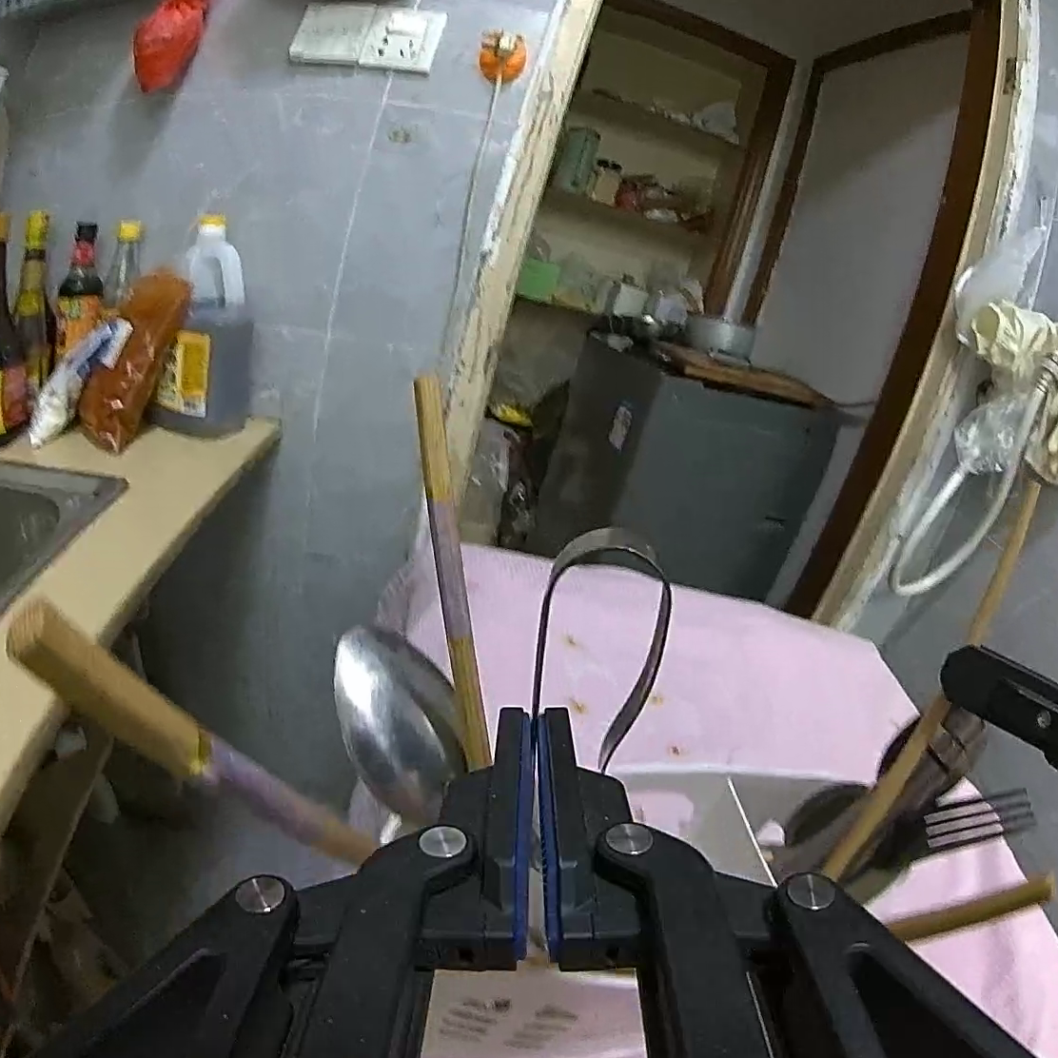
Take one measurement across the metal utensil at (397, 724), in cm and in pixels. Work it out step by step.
Real span ≈ 3.0 cm
Edges: (343, 736), (458, 711)
Apparent span = √((458 - 343)² + (736 - 711)²) = 118 px
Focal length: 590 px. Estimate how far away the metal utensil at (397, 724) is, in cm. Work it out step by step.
Depth = focal length · real span / apparent span = 590 · 3.0 / 118 = 15.0 cm
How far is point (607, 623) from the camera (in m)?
0.471
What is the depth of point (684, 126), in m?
1.496
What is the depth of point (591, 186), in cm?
162.7
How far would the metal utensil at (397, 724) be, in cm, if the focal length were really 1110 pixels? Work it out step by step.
Depth = focal length · real span / apparent span = 1110 · 3.0 / 118 = 28.2 cm
